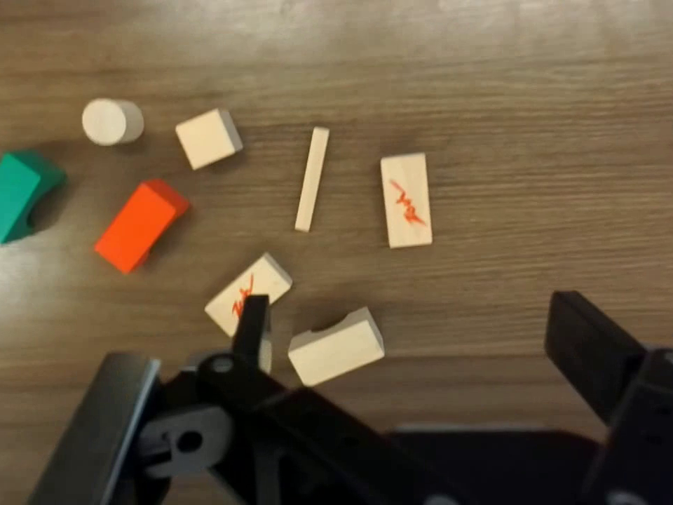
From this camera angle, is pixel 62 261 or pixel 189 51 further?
pixel 62 261

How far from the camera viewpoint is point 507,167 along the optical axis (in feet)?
1.116

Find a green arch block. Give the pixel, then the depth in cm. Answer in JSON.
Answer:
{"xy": [11, 196], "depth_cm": 32.0}

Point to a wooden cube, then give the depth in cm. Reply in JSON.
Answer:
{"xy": [209, 138], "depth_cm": 31.5}

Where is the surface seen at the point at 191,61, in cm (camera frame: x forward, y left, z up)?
(32.8, 9.3, 12.2)

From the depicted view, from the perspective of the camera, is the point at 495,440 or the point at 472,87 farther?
the point at 472,87

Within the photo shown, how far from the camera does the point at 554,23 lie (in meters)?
0.322

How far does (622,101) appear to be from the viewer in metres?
0.323

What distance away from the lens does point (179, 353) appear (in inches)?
14.81

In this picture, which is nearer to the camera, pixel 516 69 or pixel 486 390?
pixel 516 69

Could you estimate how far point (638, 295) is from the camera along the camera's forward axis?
36.1 cm

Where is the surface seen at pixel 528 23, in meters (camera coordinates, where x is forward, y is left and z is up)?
(0.323, -0.119, 0.142)

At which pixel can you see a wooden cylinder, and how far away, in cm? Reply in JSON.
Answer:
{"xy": [113, 123], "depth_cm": 31.0}

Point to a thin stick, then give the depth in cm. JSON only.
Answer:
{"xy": [313, 180], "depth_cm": 34.0}

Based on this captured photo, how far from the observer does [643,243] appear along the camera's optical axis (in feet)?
1.151

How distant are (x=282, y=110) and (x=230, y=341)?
17.0 centimetres

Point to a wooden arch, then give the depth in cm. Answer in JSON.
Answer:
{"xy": [336, 348], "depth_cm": 34.7}

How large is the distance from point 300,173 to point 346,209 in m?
0.040

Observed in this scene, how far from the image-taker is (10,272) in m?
0.368

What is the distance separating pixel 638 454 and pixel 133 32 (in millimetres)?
349

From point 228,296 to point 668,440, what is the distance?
0.968ft

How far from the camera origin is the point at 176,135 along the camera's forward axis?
34.0 centimetres
